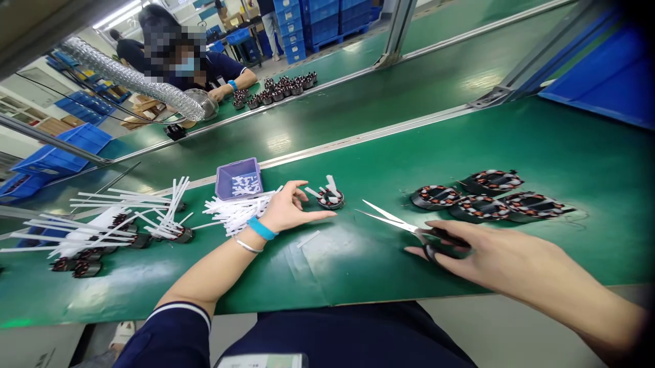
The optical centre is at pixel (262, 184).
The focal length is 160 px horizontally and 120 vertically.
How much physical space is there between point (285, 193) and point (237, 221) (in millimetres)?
165

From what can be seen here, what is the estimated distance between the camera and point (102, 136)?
116.4cm

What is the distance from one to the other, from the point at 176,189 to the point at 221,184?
0.126 metres

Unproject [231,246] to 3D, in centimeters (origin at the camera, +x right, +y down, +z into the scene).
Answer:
(-5.3, 14.1, 27.5)

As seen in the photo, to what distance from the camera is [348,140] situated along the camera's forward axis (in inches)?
17.55

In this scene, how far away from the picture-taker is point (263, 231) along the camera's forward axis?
26.6cm

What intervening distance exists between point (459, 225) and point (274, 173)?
1.137ft

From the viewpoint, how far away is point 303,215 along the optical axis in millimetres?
271

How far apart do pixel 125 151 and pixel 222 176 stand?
1.107m

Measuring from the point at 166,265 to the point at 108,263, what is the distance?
8.63 inches

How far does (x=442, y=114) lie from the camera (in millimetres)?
394

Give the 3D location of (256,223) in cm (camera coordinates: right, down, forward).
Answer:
(-1.1, 9.2, 28.0)

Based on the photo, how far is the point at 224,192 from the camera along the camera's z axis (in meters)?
0.434

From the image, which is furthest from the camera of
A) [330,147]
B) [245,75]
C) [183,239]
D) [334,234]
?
[245,75]

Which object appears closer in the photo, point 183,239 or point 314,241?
point 314,241

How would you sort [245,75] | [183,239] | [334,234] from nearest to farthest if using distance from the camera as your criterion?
[334,234], [183,239], [245,75]

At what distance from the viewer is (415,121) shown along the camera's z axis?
40.2cm

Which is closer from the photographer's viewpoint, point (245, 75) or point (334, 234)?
point (334, 234)

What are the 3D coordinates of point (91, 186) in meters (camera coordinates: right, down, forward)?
(-0.949, 0.019, 0.897)

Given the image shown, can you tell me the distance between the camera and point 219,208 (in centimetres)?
42.3

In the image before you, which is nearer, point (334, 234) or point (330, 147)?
point (334, 234)

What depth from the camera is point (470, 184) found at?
275mm

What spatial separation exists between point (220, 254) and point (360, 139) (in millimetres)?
486
